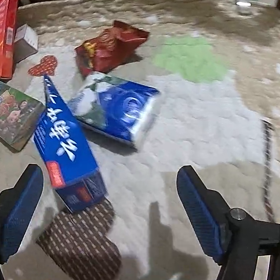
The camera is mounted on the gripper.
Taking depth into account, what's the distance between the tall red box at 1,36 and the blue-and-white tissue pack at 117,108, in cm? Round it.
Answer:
20 cm
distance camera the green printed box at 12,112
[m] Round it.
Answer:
0.23 m
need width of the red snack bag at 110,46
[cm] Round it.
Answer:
4 cm
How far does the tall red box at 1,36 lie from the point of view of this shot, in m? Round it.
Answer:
0.27 m
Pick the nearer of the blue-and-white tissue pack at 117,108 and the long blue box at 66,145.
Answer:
the long blue box
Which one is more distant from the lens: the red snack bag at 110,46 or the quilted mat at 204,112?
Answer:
the red snack bag
